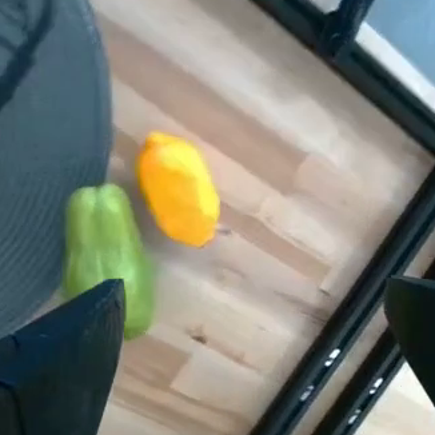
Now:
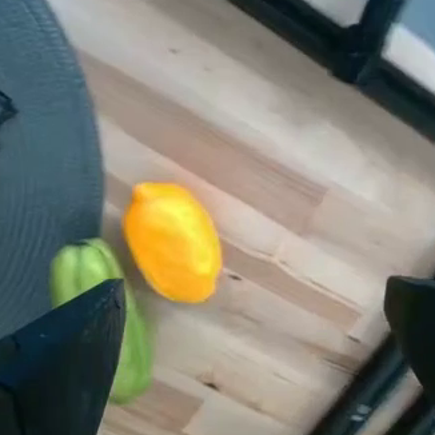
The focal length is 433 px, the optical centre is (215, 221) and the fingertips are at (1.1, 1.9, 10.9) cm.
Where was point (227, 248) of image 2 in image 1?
[221, 202]
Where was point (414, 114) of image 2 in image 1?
[377, 89]
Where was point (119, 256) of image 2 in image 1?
[131, 198]
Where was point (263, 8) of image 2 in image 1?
out of view
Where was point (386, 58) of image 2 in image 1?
[357, 42]
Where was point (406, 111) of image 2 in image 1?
[370, 88]
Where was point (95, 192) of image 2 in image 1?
[103, 146]
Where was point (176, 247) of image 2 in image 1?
[186, 187]
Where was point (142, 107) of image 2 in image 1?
[151, 70]
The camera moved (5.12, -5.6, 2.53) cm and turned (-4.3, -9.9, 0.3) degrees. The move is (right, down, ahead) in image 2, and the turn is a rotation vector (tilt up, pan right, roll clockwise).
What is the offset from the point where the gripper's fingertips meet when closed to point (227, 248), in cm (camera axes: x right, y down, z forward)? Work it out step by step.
Match in image 1: (221, 202)
Lens distortion: small
Corrected for the turn = (221, 202) rotated by (4.3, 9.9, -0.3) degrees = (297, 168)
Shift in y = 168 - 248 = -80 px
Pixels from centre = 168 - 221 = -53 px
Depth = (focal length * move down - pixels from centre * move ahead) / shift = (433 * (-5.6) - (-53) * 2.53) / (-80) = (-2424.8 - (-134.09)) / (-80) = -2290.71 / (-80) = 28.6 cm
Right of the camera = (x - centre x) * depth / focal length = (227 - 215) * 28.6 / 433 = 0.8 cm
Down from the camera = (y - centre y) * depth / focal length = (248 - 221) * 28.6 / 433 = 1.8 cm
Offset = (right, down, depth) - fingertips = (0.8, 1.8, 28.6) - (1.1, 1.9, 10.9) = (-0.3, -0.1, 17.7) cm
Would closing now pinch that exact spot? no
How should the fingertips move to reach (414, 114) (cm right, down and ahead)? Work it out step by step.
Match in image 1: (377, 89)
Lens distortion: small
Corrected for the turn = (377, 89) rotated by (4.3, 9.9, -0.3) degrees = (474, 38)
Shift in y = 38 - 114 = -76 px
Pixels from centre = 38 - 221 = -183 px
Depth = (focal length * move down - pixels from centre * move ahead) / shift = (433 * (-5.6) - (-183) * 2.53) / (-76) = (-2424.8 - (-462.99)) / (-76) = -1961.81 / (-76) = 25.8 cm
Right of the camera = (x - centre x) * depth / focal length = (414 - 215) * 25.8 / 433 = 11.9 cm
Down from the camera = (y - centre y) * depth / focal length = (114 - 221) * 25.8 / 433 = -6.4 cm
Offset = (right, down, depth) - fingertips = (11.9, -6.4, 25.8) - (1.1, 1.9, 10.9) = (10.8, -8.3, 14.9) cm
Would closing now pinch that exact spot? no
